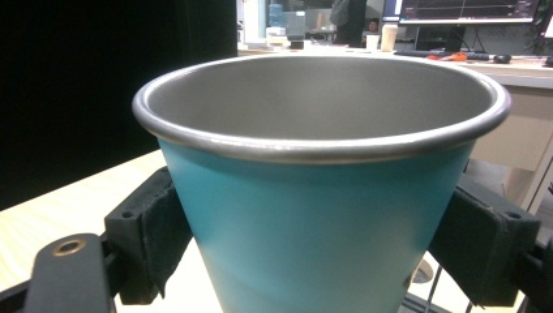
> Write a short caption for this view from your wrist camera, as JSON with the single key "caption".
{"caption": "A cup held between two dark gripper fingers, with desks and a monitor in the background"}
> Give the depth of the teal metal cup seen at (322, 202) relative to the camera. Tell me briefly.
Around 1.8 in.
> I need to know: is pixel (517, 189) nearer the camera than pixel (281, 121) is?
No.
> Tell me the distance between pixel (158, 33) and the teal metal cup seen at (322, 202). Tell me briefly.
The distance is about 55.3 in.
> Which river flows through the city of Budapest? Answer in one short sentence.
The Danube flows through Budapest.
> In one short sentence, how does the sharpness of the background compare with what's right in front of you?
The background looks a little softer and grainier than the nearby objects.
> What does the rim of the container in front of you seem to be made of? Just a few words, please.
Shiny silver metal
